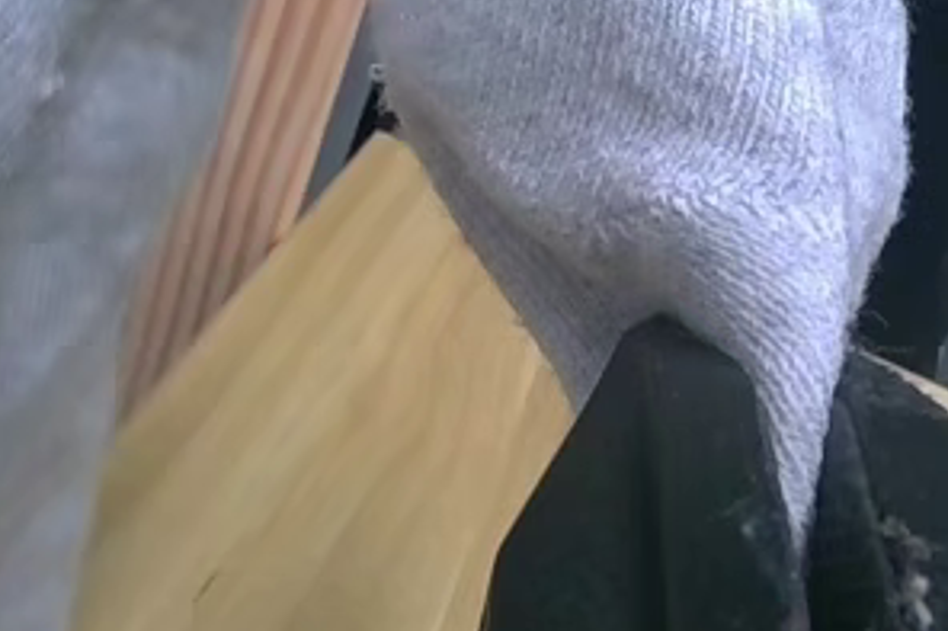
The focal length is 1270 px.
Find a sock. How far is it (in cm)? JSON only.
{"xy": [638, 36], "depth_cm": 8.4}
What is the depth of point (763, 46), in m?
0.084
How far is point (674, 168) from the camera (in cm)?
8.3
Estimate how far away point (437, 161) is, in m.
0.099
